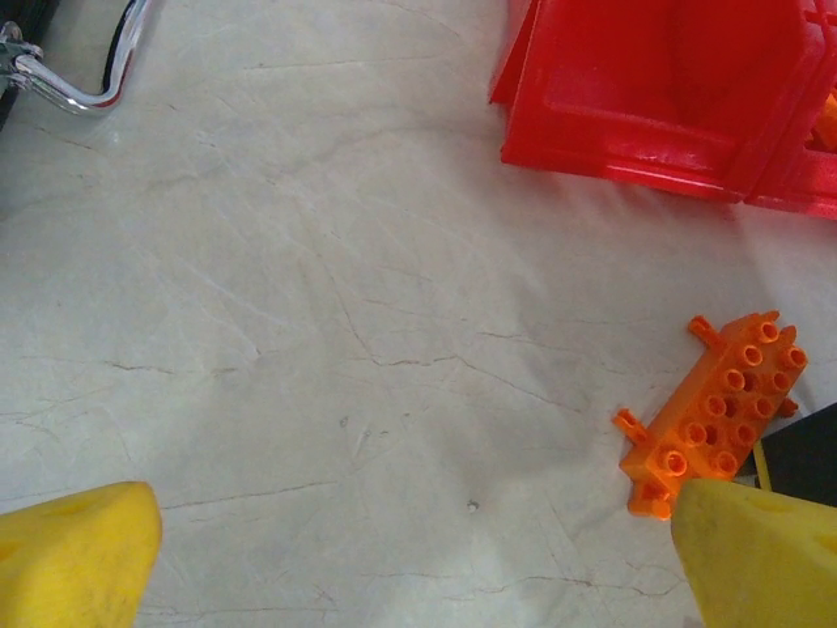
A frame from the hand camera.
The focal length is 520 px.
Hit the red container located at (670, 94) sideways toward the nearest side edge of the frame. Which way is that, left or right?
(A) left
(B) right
B
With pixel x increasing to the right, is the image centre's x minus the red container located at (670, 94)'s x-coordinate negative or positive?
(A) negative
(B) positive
A
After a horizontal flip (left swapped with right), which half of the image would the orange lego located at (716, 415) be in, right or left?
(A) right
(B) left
B
